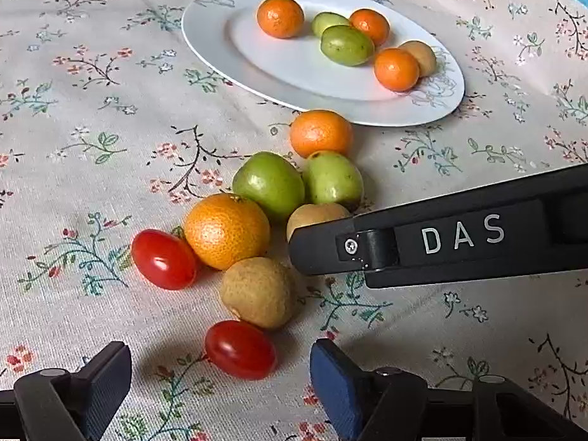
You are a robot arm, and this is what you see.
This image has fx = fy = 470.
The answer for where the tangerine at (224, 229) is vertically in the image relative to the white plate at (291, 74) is down.
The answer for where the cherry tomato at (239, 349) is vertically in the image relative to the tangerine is down.
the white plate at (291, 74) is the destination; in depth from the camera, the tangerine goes farther
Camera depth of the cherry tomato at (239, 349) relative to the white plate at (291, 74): closer.
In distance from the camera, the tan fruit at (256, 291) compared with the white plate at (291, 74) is closer.
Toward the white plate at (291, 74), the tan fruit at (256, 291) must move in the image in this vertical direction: up.
